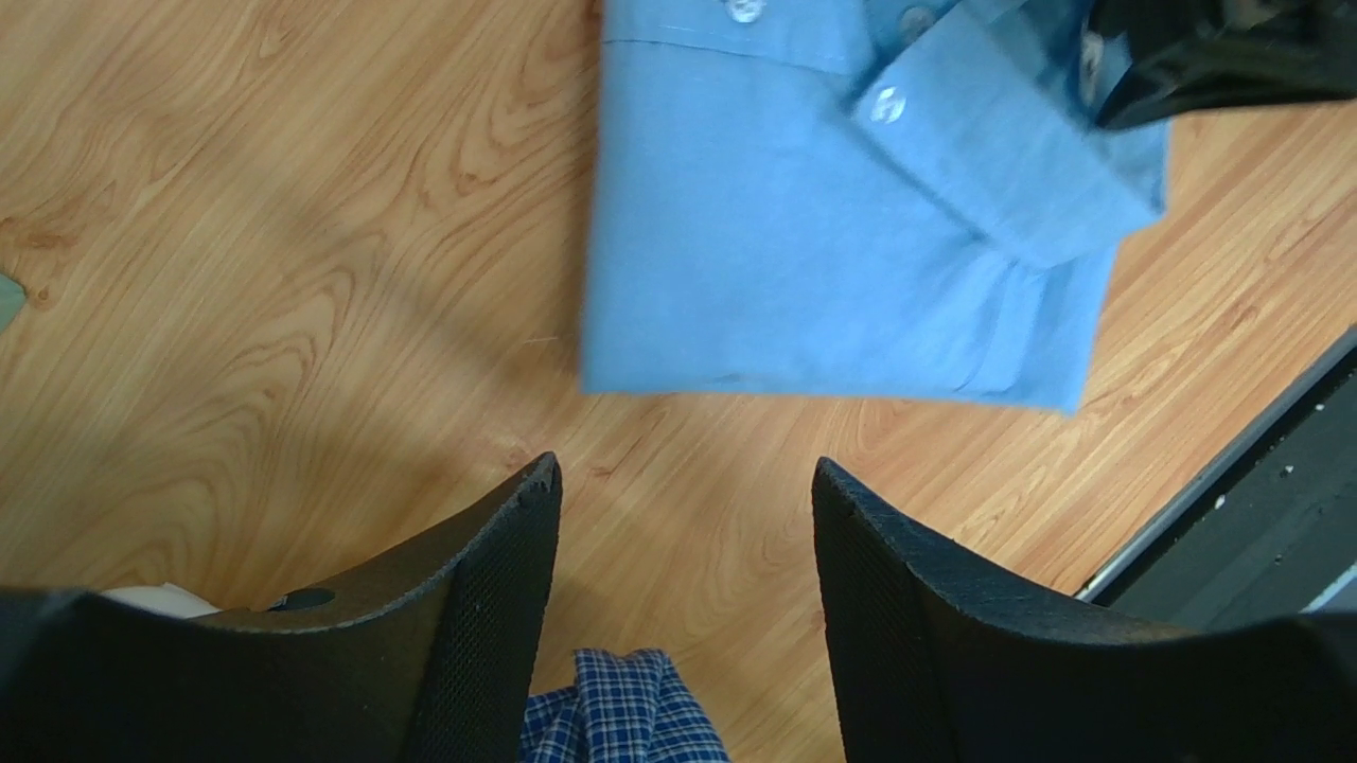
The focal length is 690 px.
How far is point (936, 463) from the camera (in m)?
0.33
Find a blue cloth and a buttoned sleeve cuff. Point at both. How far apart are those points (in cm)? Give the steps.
Blue cloth: pixel (855, 247), depth ≈ 25.6 cm
Buttoned sleeve cuff: pixel (954, 112), depth ≈ 23.3 cm
Difference across the image ≈ 5.0 cm
Depth difference = 25.6 - 23.3 = 2.3 cm
Distance = √(difference across the image² + depth difference²) = √(5.0² + 2.3²) = 5.5 cm
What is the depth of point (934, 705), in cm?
7.3
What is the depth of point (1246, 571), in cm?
39.9
